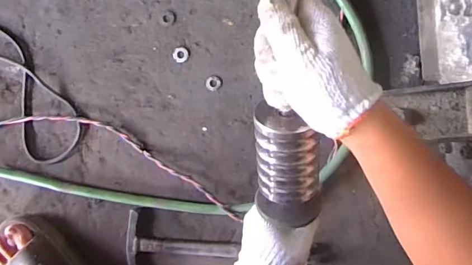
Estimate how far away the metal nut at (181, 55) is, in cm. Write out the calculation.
Opposite edges: (172, 55), (189, 55)
Real span ≈ 2.8 cm
Apparent span = 189 - 172 = 17 px
Focal length ≈ 400 px
Distance from the camera = focal length · real span / apparent span = 400 · 2.8 / 17 = 65.9 cm
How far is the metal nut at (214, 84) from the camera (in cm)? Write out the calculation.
Opposite edges: (205, 83), (222, 83)
Real span ≈ 2.9 cm
Apparent span = 222 - 205 = 17 px
Distance from the camera = focal length · real span / apparent span = 400 · 2.9 / 17 = 68.2 cm
